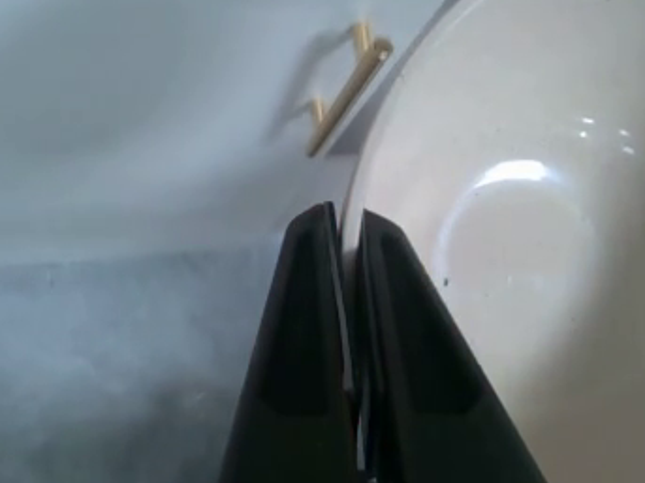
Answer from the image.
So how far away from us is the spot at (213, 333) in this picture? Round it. 0.92 metres
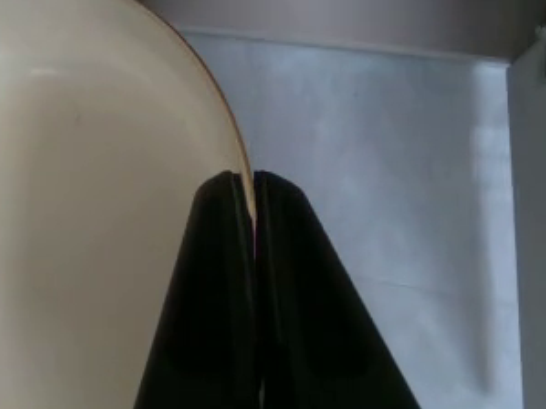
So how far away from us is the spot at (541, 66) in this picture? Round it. 0.52 metres
